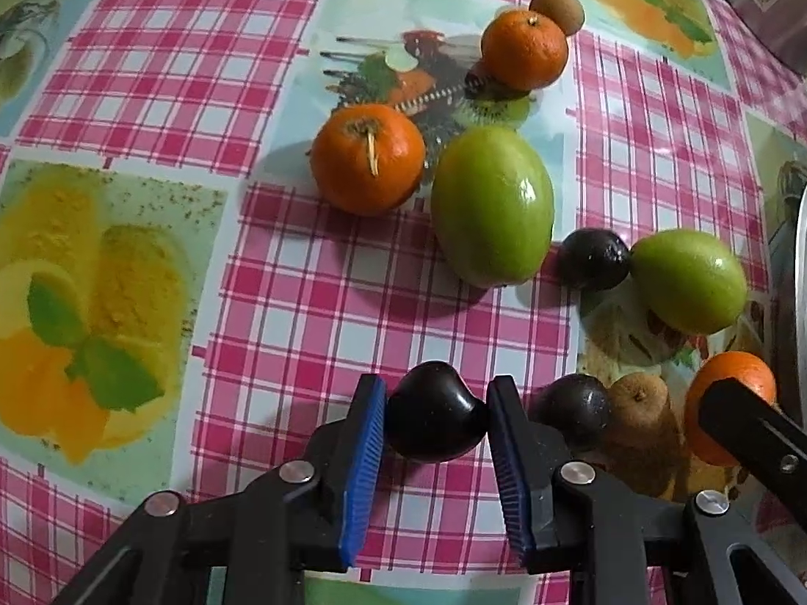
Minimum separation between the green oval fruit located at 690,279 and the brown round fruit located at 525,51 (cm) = 7
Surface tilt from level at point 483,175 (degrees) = 19
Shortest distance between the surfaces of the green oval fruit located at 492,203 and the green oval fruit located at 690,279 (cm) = 4
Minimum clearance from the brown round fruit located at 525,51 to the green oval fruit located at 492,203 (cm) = 4
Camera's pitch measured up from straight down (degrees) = 13
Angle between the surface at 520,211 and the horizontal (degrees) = 16
